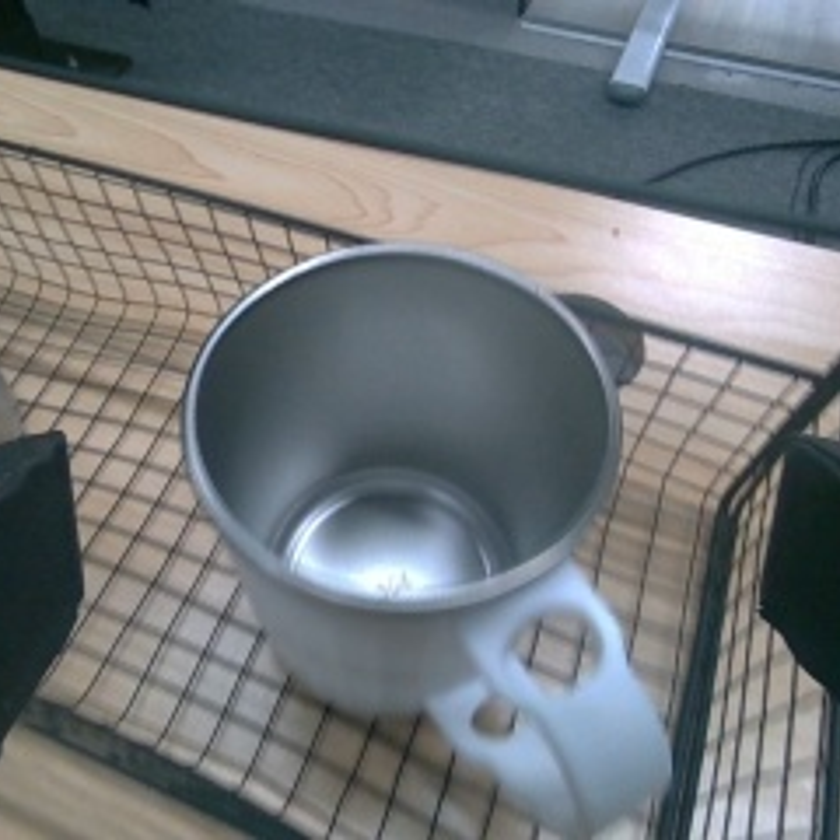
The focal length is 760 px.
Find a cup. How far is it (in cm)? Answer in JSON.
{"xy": [400, 414], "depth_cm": 21.0}
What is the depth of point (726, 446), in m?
0.260
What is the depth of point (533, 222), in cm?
32.4
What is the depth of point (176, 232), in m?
0.326
